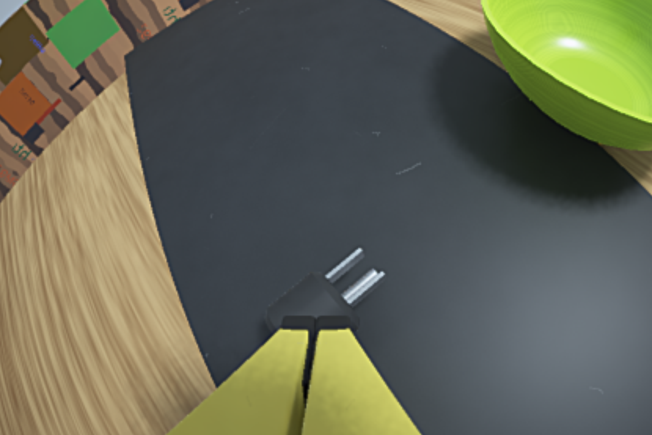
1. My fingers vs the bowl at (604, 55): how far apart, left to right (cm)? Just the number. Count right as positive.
18.5
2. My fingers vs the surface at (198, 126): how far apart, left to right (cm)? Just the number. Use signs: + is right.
-9.0
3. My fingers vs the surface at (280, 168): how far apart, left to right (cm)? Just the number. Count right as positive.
-2.7
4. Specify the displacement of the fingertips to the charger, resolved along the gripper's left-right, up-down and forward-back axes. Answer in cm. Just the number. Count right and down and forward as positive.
0.1, -0.4, 1.9
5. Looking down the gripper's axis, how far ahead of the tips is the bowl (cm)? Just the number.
11.3
